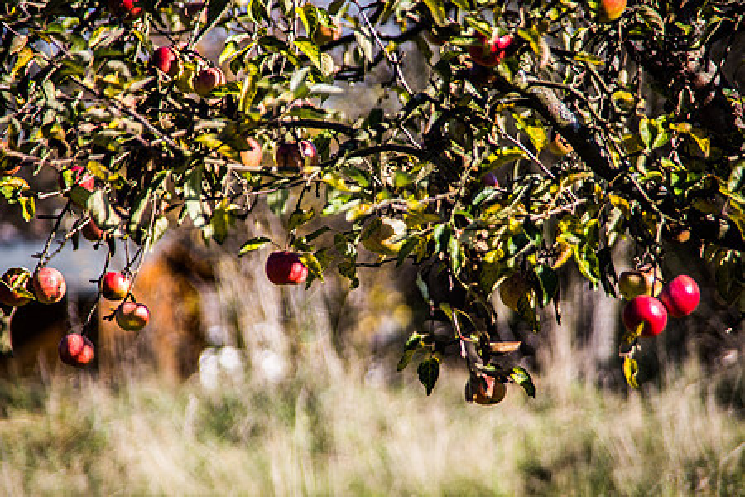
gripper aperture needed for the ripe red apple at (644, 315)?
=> About 0.07 meters.
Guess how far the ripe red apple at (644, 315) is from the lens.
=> Roughly 1.63 meters from the viewpoint.
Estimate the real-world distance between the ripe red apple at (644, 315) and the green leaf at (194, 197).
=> Around 0.75 meters, point to point.
